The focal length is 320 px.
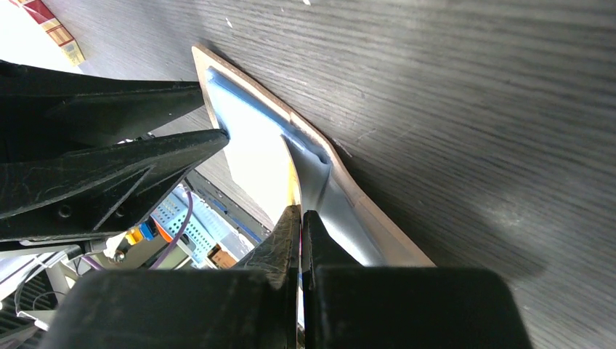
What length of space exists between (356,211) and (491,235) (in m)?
0.051

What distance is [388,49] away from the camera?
7.4 cm

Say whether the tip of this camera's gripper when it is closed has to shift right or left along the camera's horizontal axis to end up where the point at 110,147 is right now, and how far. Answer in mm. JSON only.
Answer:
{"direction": "left", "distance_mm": 84}

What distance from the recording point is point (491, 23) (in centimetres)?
5.5

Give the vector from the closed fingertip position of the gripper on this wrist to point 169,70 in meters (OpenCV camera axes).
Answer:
(-0.088, -0.085, 0.054)

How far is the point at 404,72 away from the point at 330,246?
5.2 cm

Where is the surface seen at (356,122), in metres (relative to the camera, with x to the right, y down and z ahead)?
(0.015, -0.017, 0.101)

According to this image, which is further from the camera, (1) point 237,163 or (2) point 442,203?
(1) point 237,163

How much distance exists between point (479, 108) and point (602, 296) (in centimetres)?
5.7

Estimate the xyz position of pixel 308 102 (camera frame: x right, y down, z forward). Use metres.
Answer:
(-0.001, -0.026, 0.113)

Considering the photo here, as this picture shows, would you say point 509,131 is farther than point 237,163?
No

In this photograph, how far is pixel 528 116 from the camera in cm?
6.1

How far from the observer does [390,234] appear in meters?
0.123

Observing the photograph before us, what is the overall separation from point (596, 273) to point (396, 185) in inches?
2.15

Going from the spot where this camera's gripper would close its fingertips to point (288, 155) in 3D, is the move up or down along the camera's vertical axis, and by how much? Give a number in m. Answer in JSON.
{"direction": "up", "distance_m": 0.026}

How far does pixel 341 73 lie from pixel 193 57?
0.311 feet

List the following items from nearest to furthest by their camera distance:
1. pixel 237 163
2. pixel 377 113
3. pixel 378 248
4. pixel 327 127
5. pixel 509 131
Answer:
pixel 509 131
pixel 377 113
pixel 327 127
pixel 378 248
pixel 237 163

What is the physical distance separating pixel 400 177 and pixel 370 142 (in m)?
0.015

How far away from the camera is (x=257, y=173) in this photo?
176 millimetres

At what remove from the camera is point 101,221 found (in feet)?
0.515

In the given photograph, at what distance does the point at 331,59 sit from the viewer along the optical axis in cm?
9.0

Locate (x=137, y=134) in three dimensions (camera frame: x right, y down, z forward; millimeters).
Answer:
(-98, -24, 178)

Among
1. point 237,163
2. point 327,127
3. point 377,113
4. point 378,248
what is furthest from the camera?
point 237,163

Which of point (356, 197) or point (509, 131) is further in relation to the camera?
point (356, 197)

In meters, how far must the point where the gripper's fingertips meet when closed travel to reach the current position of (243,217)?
0.225

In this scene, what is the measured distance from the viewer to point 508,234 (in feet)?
0.279

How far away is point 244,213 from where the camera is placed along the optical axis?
34.5 centimetres
